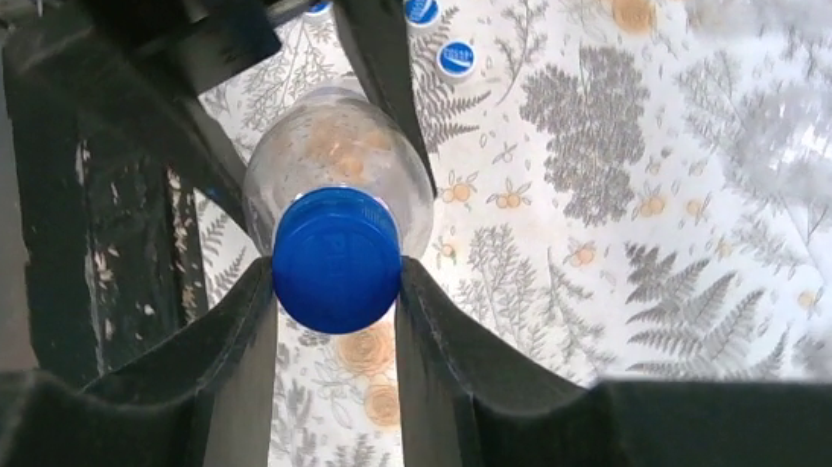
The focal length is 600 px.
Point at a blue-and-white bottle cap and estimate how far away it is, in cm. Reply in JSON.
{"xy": [455, 58], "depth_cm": 43.2}
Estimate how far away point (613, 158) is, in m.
0.418
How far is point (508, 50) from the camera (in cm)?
44.3
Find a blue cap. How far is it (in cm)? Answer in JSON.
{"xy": [336, 263], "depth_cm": 13.2}
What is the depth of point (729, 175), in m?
0.405
